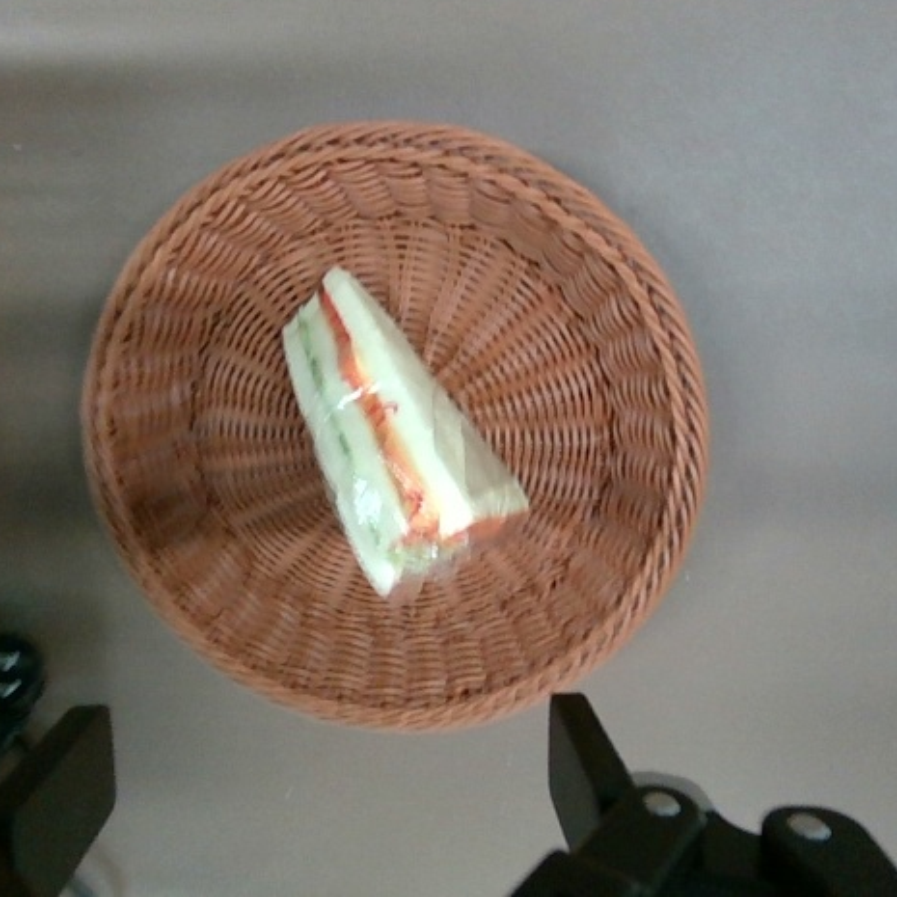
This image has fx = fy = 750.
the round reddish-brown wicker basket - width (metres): 0.29
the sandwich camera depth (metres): 0.29
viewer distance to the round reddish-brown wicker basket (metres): 0.34
